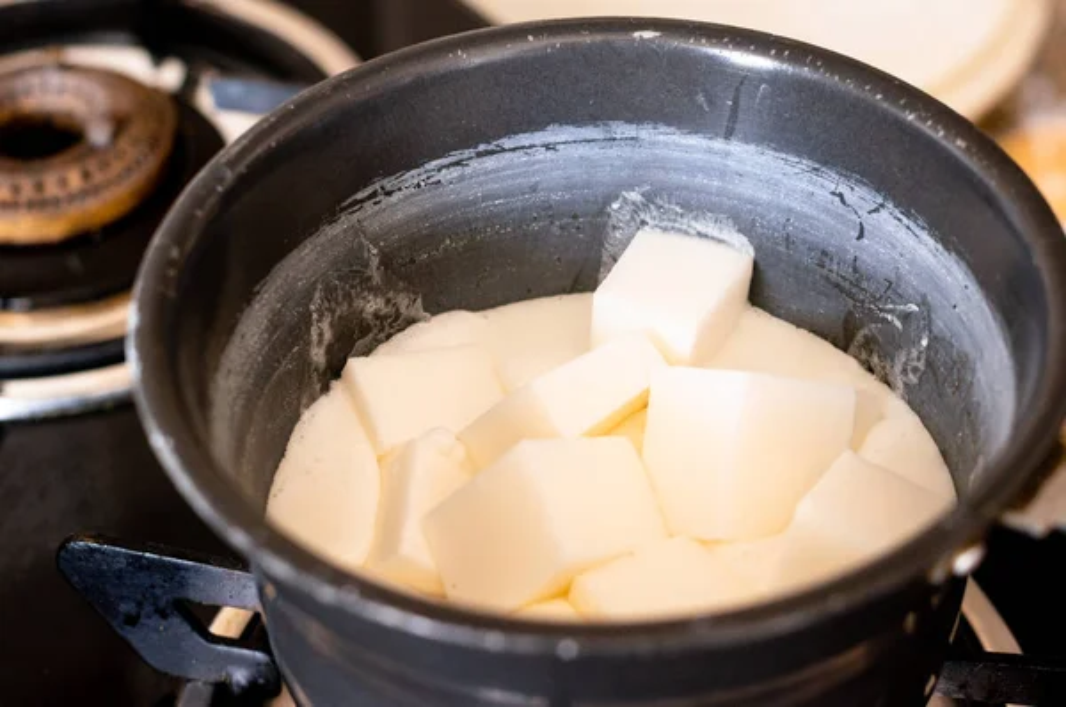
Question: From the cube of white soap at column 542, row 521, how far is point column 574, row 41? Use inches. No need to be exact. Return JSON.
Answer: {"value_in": 4}

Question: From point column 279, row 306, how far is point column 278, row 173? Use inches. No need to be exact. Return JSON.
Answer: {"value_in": 1}

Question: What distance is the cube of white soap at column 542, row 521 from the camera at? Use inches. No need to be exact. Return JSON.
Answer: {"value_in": 13}

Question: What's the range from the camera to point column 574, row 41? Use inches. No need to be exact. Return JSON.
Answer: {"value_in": 14}

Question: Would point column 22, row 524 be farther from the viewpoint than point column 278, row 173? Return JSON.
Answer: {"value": true}

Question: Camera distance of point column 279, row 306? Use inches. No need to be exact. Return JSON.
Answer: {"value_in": 14}

